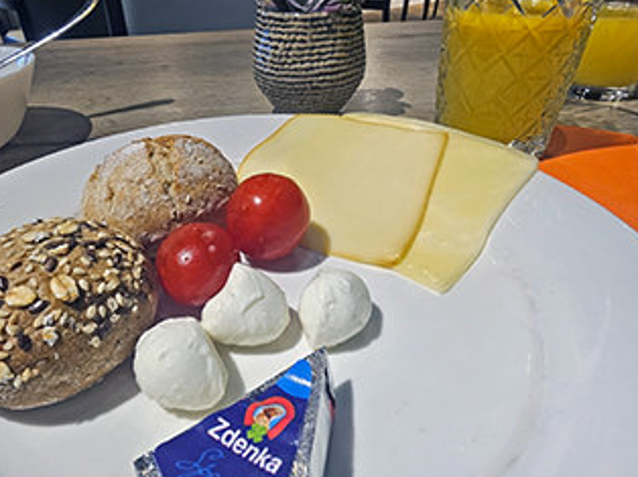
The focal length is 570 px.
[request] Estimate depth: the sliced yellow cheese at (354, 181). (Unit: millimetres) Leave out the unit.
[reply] 226
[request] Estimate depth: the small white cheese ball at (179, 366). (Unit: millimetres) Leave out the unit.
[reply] 148
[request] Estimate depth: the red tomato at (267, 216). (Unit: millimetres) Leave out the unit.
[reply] 191
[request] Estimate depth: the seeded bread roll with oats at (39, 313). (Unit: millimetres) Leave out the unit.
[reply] 156
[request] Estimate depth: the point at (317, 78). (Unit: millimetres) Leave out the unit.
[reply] 268
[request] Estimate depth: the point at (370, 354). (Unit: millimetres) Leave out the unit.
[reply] 165
